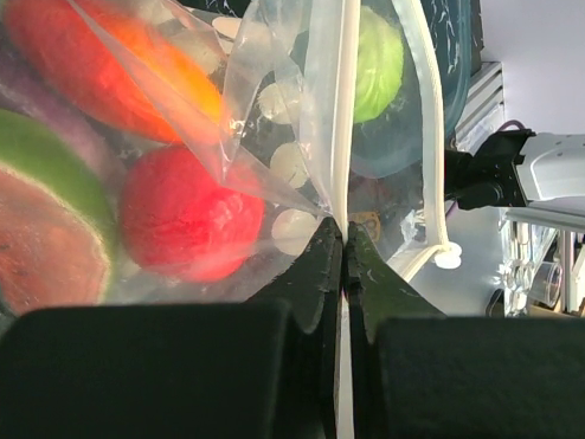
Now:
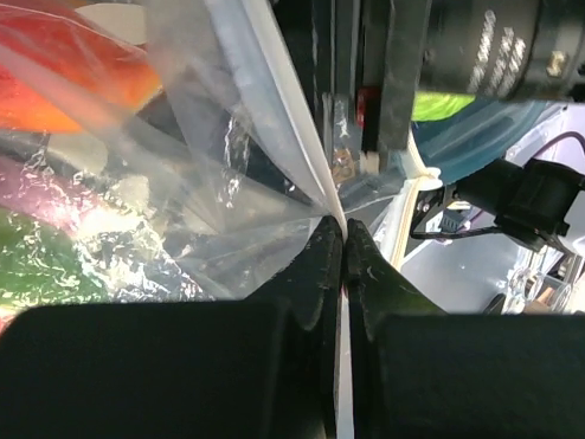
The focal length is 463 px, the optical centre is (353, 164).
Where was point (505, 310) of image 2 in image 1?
[507, 307]
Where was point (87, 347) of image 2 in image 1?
on the gripper
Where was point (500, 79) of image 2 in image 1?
moved
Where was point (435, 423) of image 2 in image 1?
on the gripper
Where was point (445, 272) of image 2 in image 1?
[435, 273]
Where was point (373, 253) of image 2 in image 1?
on the gripper
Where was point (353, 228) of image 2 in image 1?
on the gripper
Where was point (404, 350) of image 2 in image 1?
on the gripper
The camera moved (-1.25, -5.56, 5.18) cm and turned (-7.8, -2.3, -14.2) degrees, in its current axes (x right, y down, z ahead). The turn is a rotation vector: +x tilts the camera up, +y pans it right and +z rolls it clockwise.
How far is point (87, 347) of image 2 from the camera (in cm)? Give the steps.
Match in image 1: it moves with the camera, so can't triangulate
Depth by eye: about 3.2 cm
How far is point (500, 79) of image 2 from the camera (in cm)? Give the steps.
Match in image 1: it moved, so can't triangulate
Depth by eye: about 14.5 cm
